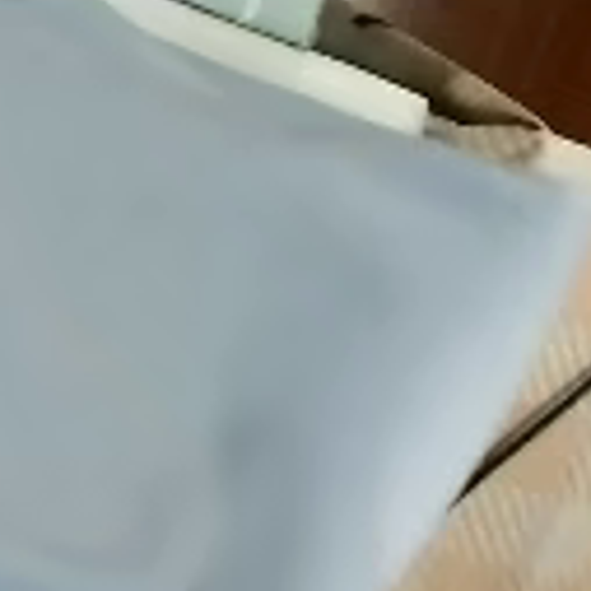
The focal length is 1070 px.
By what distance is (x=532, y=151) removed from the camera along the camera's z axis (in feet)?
1.419

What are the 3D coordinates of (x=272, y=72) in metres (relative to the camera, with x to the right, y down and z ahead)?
(-0.009, -0.077, 0.385)

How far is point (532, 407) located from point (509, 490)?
0.127 ft

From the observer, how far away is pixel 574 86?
1.331 metres

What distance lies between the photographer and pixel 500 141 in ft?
1.399

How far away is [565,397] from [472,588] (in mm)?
94

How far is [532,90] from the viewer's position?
1314mm

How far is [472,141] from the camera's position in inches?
16.62

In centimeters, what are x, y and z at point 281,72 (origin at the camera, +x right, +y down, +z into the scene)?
(-0.5, -7.7, 38.7)

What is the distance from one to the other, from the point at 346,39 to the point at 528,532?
22.7cm

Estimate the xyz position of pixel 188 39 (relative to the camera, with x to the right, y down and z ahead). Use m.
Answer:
(-0.036, -0.086, 0.373)

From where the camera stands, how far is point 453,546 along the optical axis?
0.463 metres

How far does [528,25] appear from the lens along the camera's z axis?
4.253 ft

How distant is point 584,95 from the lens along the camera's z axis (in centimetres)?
133.7

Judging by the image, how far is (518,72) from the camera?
130.4 cm
